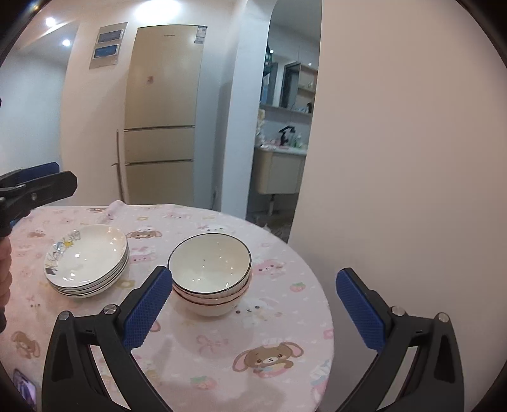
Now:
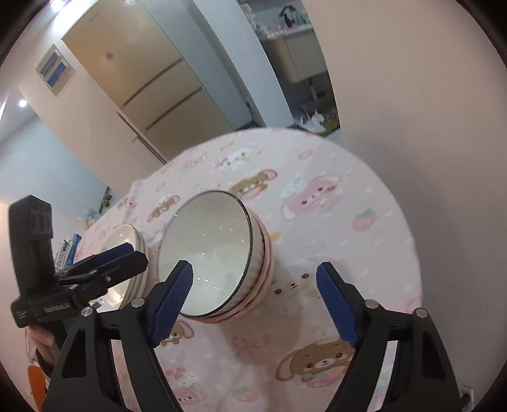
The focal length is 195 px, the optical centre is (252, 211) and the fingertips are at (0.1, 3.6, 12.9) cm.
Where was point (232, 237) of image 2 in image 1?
[224, 267]
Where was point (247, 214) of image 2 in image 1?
[249, 251]
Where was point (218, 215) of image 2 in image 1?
[223, 250]
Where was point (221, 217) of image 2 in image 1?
[225, 251]
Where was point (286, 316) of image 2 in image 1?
[242, 327]
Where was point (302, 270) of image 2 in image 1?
[255, 303]
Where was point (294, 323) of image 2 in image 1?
[248, 333]
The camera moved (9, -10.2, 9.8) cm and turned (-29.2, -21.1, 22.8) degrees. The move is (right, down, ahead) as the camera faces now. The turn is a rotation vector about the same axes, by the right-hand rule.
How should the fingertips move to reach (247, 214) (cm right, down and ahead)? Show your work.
Same point in image 1: (249, 251)
Lens distortion: small
Corrected for the turn = (249, 251) rotated by (29.2, 21.1, -22.8) degrees = (321, 132)
Parallax in y = 132 - 214 = -82 px
Pixels from centre = 132 - 211 = -79 px
Depth = (focal length · move down - pixels from centre · move ahead) / parallax = (195 · (-10.2) - (-79) · 9.8) / (-82) = (-1989 - (-774.2)) / (-82) = -1214.8 / (-82) = 14.8 cm
Right of the camera = (x - centre x) · depth / focal length = (247 - 252) · 14.8 / 195 = -0.4 cm
Down from the camera = (y - centre y) · depth / focal length = (214 - 211) · 14.8 / 195 = 0.2 cm
Offset = (right, down, depth) - fingertips = (-0.4, 0.2, 14.8) - (0.1, 3.6, 12.9) = (-0.5, -3.4, 1.9) cm
If I closed now, would that point be between the fingertips? no
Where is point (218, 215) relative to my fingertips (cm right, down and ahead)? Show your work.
Same point in image 1: (223, 250)
Lens distortion: small
Corrected for the turn = (223, 250) rotated by (29.2, 21.1, -22.8) degrees = (293, 143)
Parallax in x = 293 - 218 = 75 px
Pixels from centre = 293 - 252 = 41 px
Depth = (focal length · move right - pixels from centre · move ahead) / parallax = (195 · 9 - 41 · 9.8) / 75 = (1755 - 401.8) / 75 = 1353.2 / 75 = 18.0 cm
Right of the camera = (x - centre x) · depth / focal length = (218 - 252) · 18.0 / 195 = -3.1 cm
Down from the camera = (y - centre y) · depth / focal length = (215 - 211) · 18.0 / 195 = 0.4 cm
Offset = (right, down, depth) - fingertips = (-3.1, 0.4, 18.0) - (0.1, 3.6, 12.9) = (-3.2, -3.2, 5.1) cm
If I closed now, would that point be between the fingertips? no
